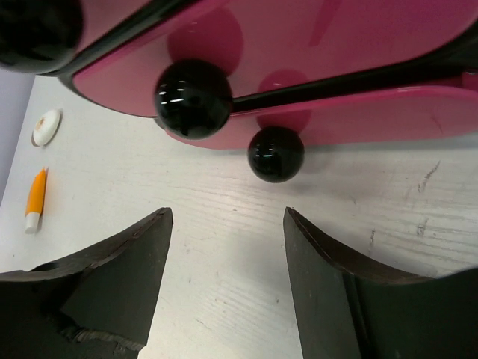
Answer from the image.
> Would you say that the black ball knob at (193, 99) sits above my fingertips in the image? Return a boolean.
True
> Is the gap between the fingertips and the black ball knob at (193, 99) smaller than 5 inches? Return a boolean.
True
